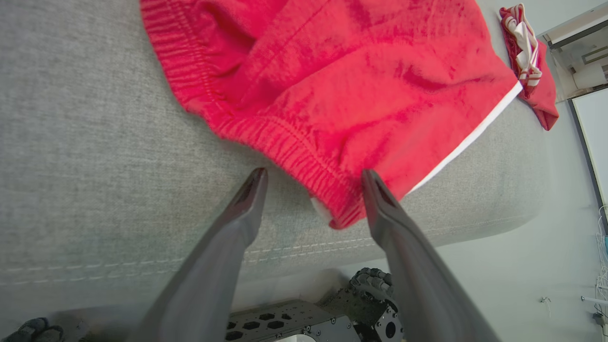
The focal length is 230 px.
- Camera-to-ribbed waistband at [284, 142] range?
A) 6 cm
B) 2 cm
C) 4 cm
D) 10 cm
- D
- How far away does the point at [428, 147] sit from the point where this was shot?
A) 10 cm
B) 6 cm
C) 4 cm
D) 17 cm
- D
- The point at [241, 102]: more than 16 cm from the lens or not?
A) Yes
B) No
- B
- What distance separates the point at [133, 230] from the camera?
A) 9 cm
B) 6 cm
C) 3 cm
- A
